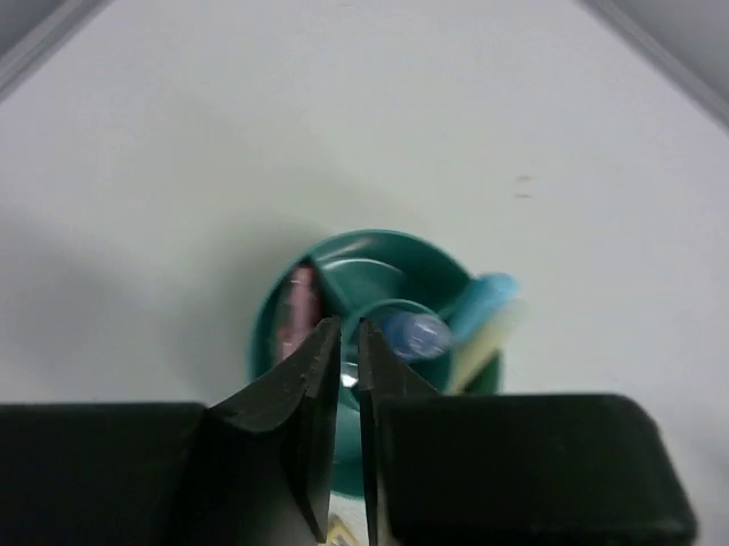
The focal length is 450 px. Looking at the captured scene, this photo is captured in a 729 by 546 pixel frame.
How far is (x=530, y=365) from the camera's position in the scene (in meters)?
0.377

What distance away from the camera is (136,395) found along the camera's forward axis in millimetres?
295

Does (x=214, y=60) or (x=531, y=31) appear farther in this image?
(x=531, y=31)

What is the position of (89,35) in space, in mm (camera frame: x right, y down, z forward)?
(-207, -177, 327)

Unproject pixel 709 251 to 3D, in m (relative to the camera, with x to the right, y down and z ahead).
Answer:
(0.351, -0.023, 0.456)

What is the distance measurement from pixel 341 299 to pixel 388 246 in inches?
2.10

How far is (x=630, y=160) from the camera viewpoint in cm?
44.8

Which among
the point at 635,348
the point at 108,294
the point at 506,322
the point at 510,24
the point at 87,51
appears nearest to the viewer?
the point at 506,322

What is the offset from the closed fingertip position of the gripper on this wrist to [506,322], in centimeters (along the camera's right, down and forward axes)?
(8.2, 0.8, 9.6)

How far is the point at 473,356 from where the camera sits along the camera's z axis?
261mm

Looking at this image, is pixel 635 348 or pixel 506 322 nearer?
pixel 506 322

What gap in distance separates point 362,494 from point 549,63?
42.9 centimetres

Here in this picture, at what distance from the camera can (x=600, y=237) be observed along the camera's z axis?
16.57 inches

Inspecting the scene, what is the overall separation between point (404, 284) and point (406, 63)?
21.4 cm

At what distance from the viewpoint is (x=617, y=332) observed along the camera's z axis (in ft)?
1.336

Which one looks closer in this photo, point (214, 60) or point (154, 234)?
point (154, 234)

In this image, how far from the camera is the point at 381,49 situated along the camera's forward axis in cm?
39.2

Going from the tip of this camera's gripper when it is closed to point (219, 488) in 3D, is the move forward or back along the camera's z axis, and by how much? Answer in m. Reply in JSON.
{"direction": "back", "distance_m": 0.097}

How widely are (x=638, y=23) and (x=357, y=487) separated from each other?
583 millimetres

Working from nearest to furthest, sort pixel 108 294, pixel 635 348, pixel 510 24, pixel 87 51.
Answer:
1. pixel 108 294
2. pixel 87 51
3. pixel 635 348
4. pixel 510 24

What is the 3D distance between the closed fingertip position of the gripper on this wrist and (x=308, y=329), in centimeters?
11.3

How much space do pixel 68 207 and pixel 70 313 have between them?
73 millimetres

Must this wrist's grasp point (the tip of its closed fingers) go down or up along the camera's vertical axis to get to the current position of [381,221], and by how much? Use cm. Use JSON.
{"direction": "up", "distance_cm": 6.1}

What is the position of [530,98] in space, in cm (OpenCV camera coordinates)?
(15.5, -16.9, 42.7)

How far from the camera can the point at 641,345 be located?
41.2 cm

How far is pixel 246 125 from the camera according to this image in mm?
347

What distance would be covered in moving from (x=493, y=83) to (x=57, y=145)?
0.364m
